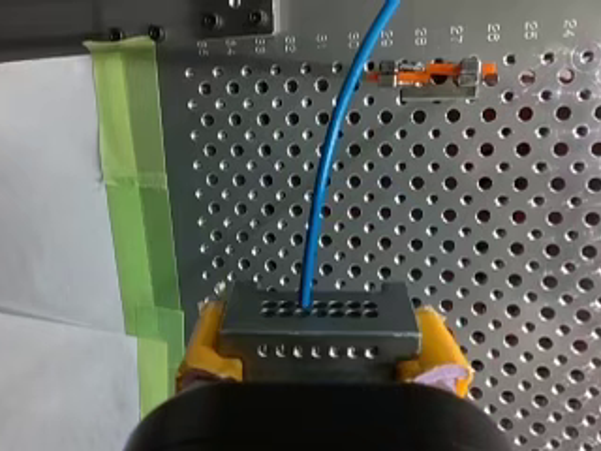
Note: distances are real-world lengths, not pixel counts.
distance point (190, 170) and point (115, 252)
About 9.3 cm
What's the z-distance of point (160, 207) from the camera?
About 40.9 cm
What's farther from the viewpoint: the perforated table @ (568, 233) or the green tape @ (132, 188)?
The green tape
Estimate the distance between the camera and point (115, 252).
About 43.0 cm
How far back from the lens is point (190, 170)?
About 39.5 cm
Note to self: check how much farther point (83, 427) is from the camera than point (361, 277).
About 11.3 cm
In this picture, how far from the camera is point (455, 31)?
About 32.6 cm
